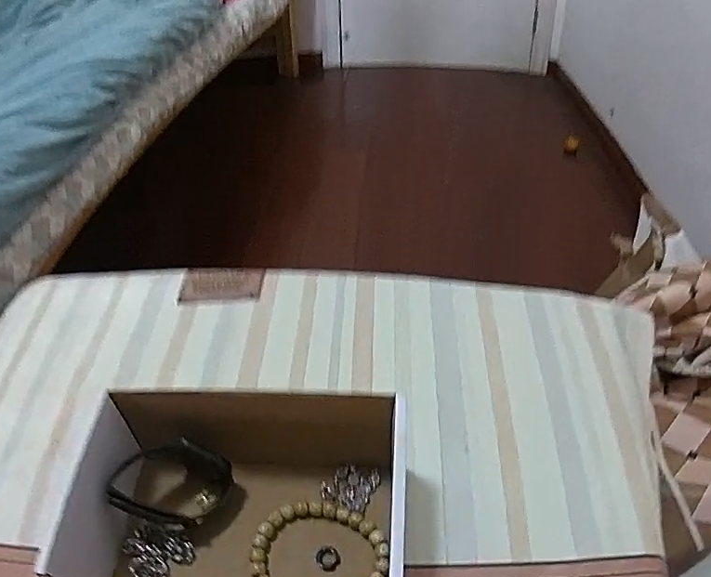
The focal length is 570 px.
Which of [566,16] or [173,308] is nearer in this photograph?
[173,308]

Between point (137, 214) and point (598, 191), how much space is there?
1254 millimetres

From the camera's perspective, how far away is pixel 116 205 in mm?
1538

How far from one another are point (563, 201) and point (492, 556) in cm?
131.7

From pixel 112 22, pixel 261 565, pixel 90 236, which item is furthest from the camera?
pixel 90 236

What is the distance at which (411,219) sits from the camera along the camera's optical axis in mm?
1381

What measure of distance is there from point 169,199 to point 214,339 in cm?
120.0

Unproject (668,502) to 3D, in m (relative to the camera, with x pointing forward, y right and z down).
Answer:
(0.589, 0.385, 0.245)

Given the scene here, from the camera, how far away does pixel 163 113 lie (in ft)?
3.242

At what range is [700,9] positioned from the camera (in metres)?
1.016

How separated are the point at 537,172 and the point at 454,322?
127.4 centimetres

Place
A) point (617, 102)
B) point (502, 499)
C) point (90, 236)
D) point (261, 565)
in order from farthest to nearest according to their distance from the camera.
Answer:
point (617, 102)
point (90, 236)
point (502, 499)
point (261, 565)

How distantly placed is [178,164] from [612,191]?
1.265 metres

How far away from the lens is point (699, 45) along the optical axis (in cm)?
104.1

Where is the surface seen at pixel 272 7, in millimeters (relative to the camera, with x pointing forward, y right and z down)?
(1648, -269, -902)

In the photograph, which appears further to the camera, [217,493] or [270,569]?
[217,493]

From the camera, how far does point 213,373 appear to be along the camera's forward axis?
41.3 centimetres

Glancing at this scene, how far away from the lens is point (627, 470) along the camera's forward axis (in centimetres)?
32.9

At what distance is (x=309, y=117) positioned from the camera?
6.263ft

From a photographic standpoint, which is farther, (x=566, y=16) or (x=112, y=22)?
(x=566, y=16)

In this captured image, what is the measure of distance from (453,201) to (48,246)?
101.5 cm

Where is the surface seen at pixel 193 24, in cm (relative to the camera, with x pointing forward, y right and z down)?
(112.0, -34.9, -59.0)

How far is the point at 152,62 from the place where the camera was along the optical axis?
3.079ft
